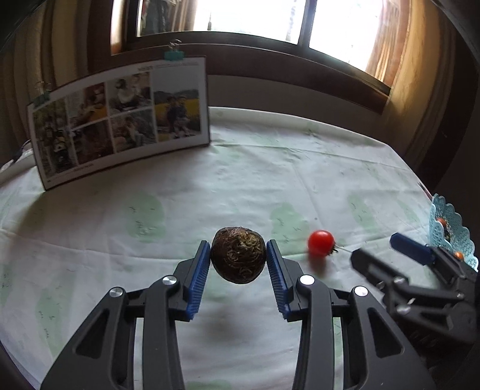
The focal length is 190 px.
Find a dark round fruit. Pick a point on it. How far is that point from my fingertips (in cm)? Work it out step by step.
Where the fingertips would meet: at (237, 246), depth ≈ 13.1 cm
Dark round fruit: at (239, 252), depth ≈ 11.2 cm
Forward = object depth - fingertip depth = 11.2 - 13.1 = -1.9 cm
Right of the fingertips ≈ 0.1 cm
Down from the fingertips ≈ -0.1 cm
Straight-line distance = √(forward² + right² + down²) = √((-1.9)² + 0.1² + (-0.1)²) = 1.9 cm
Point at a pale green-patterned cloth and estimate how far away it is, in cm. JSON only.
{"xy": [284, 178], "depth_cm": 24.3}
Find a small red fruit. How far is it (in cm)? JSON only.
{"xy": [320, 240], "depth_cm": 15.7}
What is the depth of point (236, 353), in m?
0.099
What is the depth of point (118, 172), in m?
0.213
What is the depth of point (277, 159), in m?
0.272
